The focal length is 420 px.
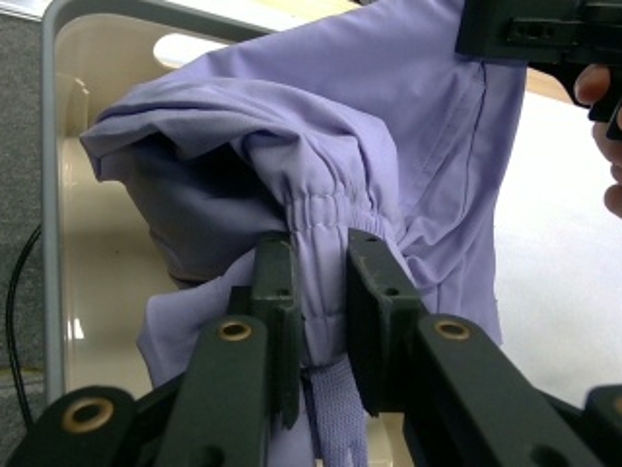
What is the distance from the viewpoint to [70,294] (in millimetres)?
209

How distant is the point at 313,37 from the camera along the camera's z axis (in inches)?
7.27

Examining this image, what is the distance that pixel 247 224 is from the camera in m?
0.12

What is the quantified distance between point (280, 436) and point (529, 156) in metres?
0.56

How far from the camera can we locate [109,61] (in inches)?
8.63

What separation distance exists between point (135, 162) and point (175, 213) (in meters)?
0.02

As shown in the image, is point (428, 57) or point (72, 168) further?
point (72, 168)

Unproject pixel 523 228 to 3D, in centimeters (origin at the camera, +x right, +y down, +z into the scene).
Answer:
(22.6, -0.5, 46.5)

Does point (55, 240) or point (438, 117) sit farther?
point (438, 117)

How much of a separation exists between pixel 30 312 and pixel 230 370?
0.87 metres

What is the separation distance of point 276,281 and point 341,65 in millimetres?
132

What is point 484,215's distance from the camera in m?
0.20

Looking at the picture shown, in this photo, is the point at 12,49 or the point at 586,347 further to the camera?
the point at 12,49

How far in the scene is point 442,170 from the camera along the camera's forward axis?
19.8cm

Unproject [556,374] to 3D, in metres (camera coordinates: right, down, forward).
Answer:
(0.214, 0.123, 0.382)

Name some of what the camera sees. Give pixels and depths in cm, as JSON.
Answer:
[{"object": "waistband", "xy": [319, 209], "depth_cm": 11.3}]

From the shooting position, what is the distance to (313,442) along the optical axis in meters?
0.09

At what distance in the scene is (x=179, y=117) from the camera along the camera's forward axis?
118mm
